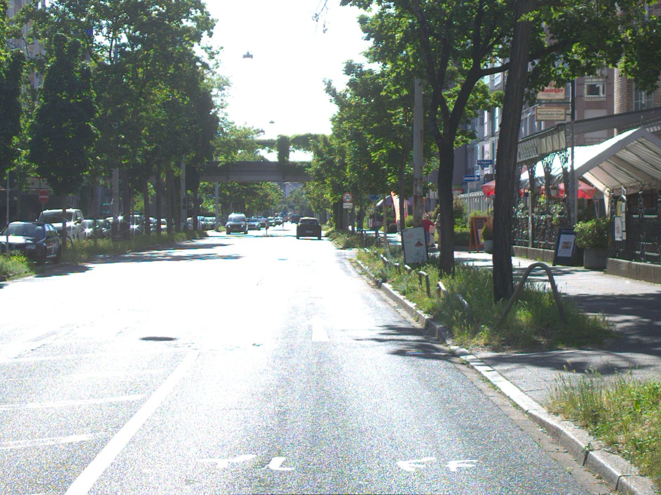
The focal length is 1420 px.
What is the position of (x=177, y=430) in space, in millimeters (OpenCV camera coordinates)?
(-1114, 1331, 10339)

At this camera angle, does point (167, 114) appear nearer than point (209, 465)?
No

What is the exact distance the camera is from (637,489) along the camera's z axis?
25.7 ft

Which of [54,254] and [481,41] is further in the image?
[54,254]

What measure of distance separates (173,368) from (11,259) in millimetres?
27474

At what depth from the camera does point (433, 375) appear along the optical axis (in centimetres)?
1427

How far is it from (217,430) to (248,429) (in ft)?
0.75

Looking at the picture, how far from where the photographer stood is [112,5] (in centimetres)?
6982

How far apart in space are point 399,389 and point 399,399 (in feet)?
3.00

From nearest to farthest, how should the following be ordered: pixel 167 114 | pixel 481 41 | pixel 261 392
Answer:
pixel 261 392 < pixel 481 41 < pixel 167 114

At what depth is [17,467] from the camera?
8.77m

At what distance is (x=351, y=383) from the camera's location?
13651mm

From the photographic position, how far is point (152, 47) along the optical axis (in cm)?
6714

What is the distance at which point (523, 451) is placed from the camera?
31.3 ft

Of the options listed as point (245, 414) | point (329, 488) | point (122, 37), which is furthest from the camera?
point (122, 37)

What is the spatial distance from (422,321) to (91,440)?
41.9ft

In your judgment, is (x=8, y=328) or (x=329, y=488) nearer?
(x=329, y=488)

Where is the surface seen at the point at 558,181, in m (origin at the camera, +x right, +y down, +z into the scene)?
(6.65, -1.92, 41.36)

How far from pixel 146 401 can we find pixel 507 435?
3.27 meters

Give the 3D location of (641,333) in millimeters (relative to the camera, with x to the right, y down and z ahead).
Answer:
(3851, 1060, 17521)

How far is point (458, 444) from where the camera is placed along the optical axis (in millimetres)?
9827

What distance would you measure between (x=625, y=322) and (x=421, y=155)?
79.2 feet

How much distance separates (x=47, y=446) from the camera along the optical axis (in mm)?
9478
